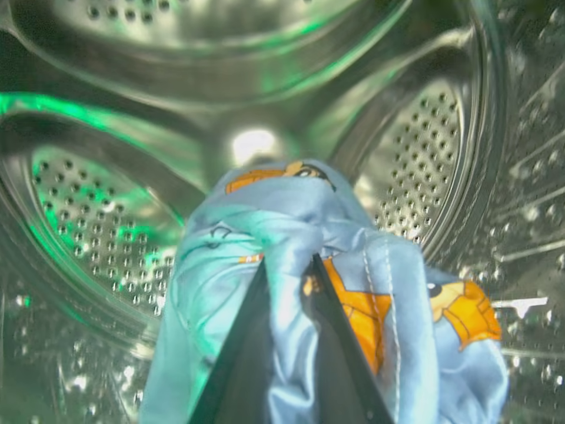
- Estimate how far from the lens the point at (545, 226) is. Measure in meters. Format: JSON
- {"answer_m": 0.232}
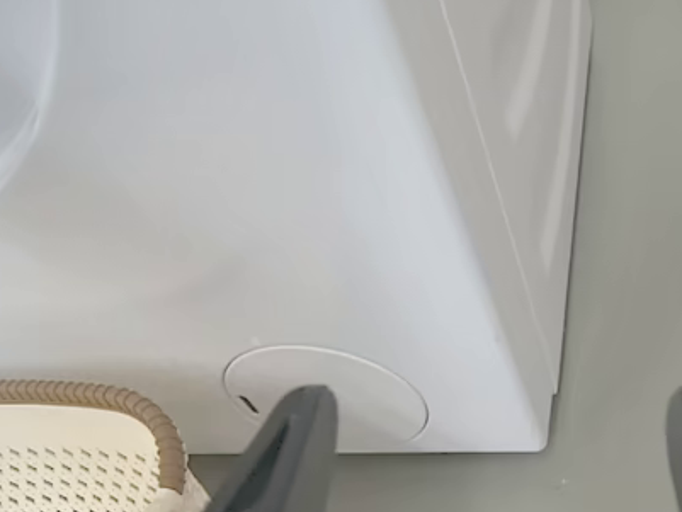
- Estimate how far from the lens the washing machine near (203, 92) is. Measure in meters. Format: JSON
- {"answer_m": 0.290}
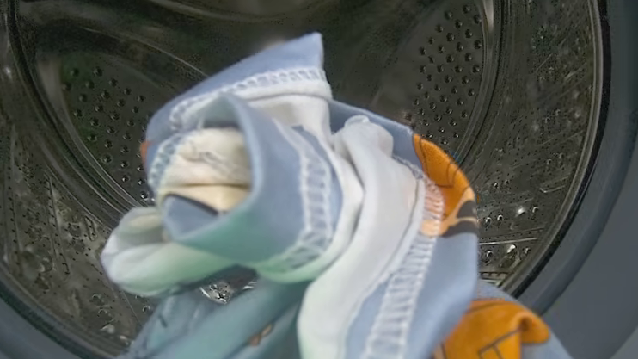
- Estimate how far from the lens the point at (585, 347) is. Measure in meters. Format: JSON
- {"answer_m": 0.185}
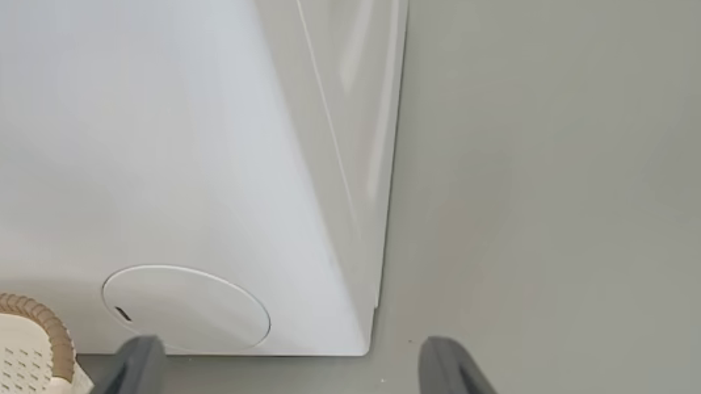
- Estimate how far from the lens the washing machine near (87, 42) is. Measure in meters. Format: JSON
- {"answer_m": 0.238}
